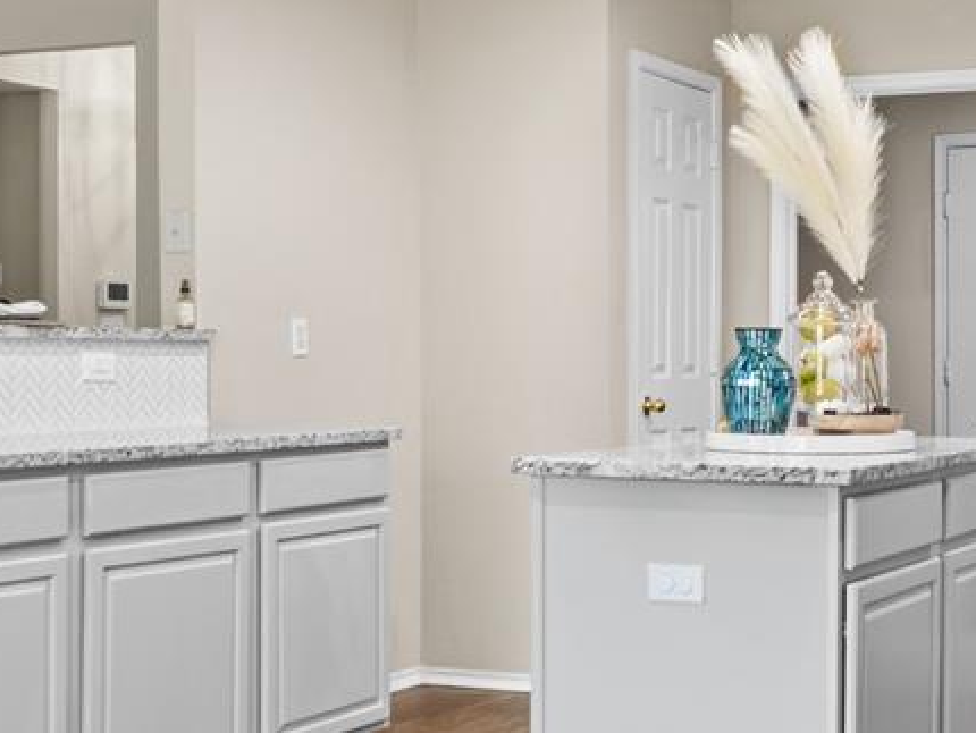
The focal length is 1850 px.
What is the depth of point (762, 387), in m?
3.680
